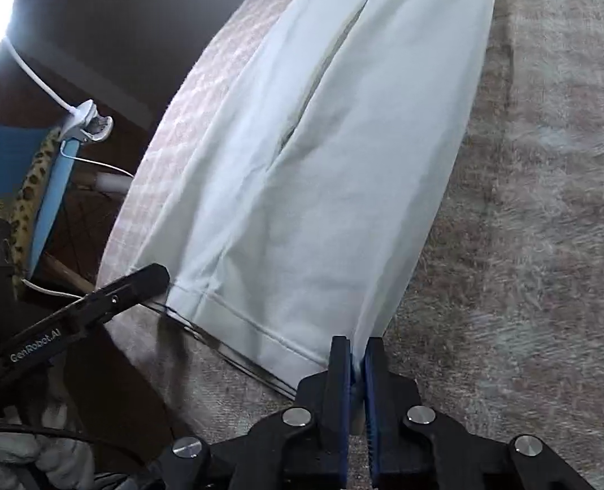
Check the photo: how much farther is pixel (x=103, y=80) than pixel (x=176, y=222)? (Unit: m) No need to be exact. Digits only. 1.03
If I'm looking through this camera, how far away is pixel (x=260, y=231)? (Unit: m) No need to be exact. Digits only. 0.16
Quick one: depth of pixel (x=312, y=397)? (Unit: m) No need to be exact. Digits only. 0.09
How far does pixel (x=576, y=310) lie from the point of view of this shot? (Unit: m) No need to be exact. Digits only. 0.08
Depth to pixel (x=88, y=73), please. (Unit: m) No need to be exact. Digits only. 1.18
Estimate the distance between the camera and pixel (x=414, y=407). (Unit: m) No need to be exact. Digits only. 0.08
